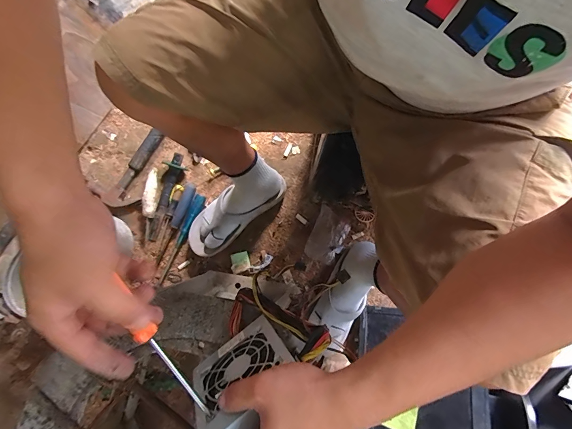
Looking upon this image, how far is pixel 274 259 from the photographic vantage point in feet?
2.608

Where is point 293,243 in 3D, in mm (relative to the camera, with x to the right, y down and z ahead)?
(18, 71, 796)

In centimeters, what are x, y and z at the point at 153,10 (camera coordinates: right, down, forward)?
(-14.7, -22.7, 36.1)

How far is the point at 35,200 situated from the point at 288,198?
64.6cm

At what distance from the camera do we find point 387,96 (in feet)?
1.209

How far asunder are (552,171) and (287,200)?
566 millimetres

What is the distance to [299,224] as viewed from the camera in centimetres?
80.5

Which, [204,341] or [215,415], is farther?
[204,341]

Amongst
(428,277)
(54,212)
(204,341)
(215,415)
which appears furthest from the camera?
(204,341)

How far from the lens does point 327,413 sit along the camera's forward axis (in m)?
0.235

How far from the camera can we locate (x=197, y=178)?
0.858 m

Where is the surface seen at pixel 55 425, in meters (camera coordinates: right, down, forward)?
(-0.280, 0.256, 0.394)

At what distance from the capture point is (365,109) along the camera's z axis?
0.421 meters

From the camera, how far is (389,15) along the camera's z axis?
247mm

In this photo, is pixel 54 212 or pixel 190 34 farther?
pixel 190 34

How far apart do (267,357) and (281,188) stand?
1.682ft

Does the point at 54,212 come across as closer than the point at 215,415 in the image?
Yes

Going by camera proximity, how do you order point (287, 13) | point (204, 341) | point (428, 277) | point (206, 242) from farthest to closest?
point (206, 242), point (204, 341), point (287, 13), point (428, 277)

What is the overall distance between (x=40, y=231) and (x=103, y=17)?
2.744ft

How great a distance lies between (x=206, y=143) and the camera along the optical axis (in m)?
0.519

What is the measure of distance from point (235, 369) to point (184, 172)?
622mm

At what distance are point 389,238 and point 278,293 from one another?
42.3cm

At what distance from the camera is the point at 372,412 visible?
23.1 centimetres
